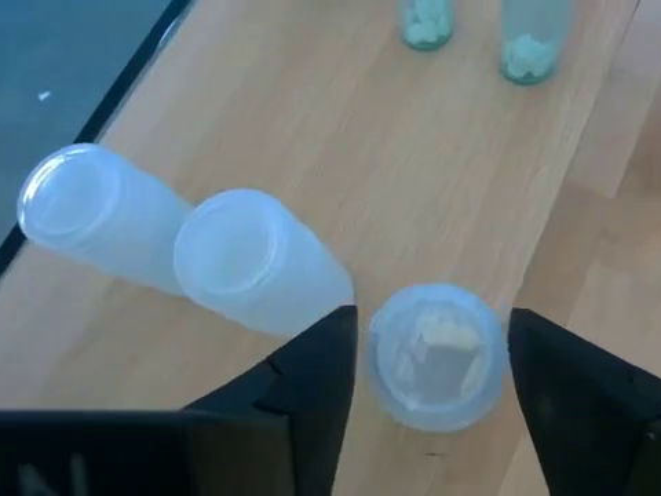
Operator: In 3D, how far are the fingertips from the white-capped bottle located at (x=431, y=353) in centimeters?
Robot: about 1.7 cm
